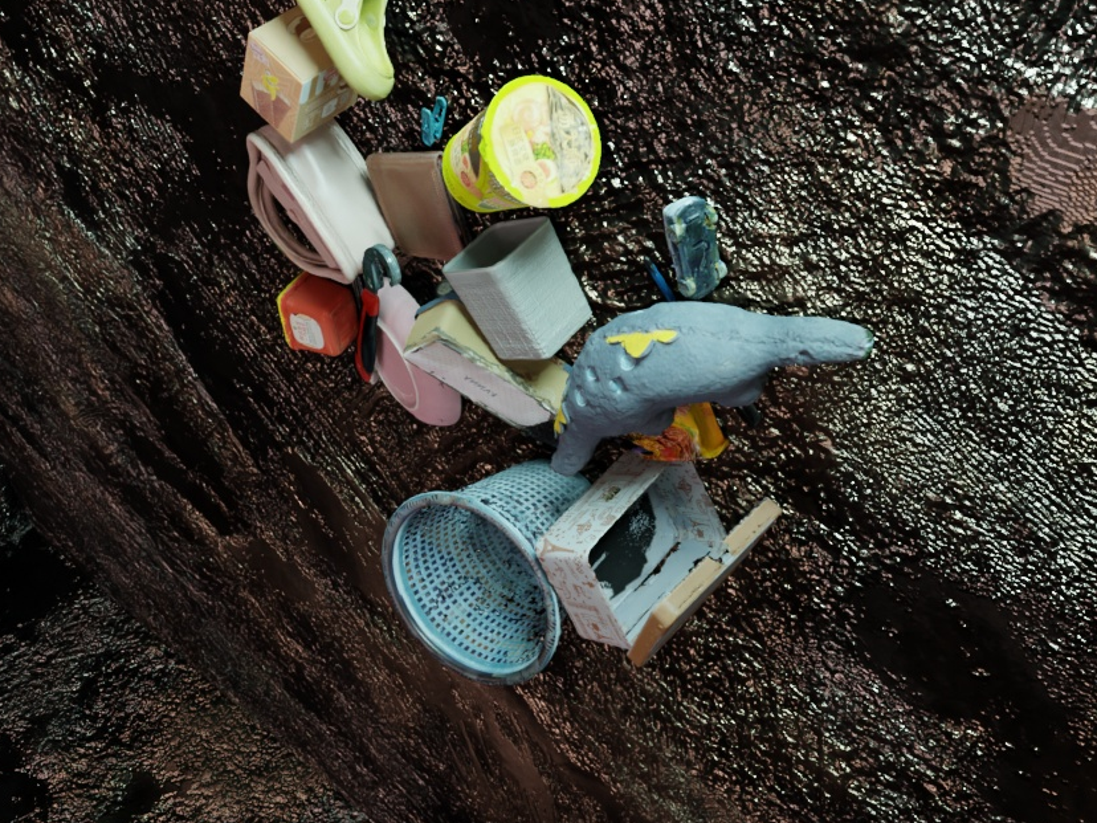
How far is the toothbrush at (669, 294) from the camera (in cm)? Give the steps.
Edges: (642, 260), (760, 425)
True span across the view ≈ 18.4 cm
Span in the image = √((760 - 642)² + (425 - 260)²) = 203 px
Focal length ≈ 1220 px
Depth = focal length × true span / span in the image = 1220 × 18.4 / 203 = 110.6 cm
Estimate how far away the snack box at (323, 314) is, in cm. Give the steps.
Edges: (316, 276), (317, 353)
True span across the view ≈ 9.6 cm
Span in the image = √((317 - 316)² + (353 - 276)²) = 77 px
Depth = focal length × true span / span in the image = 1220 × 9.6 / 77 = 152.1 cm
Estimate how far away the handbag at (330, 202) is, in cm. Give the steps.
Edges: (267, 124), (326, 278)
True span across the view ≈ 18.7 cm
Span in the image = √((326 - 267)² + (278 - 124)²) = 165 px
Depth = focal length × true span / span in the image = 1220 × 18.7 / 165 = 138.3 cm
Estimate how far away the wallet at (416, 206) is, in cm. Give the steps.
Edges: (403, 152), (440, 262)
True span across the view ≈ 12.1 cm
Span in the image = √((440 - 403)² + (262 - 152)²) = 116 px
Depth = focal length × true span / span in the image = 1220 × 12.1 / 116 = 127.3 cm
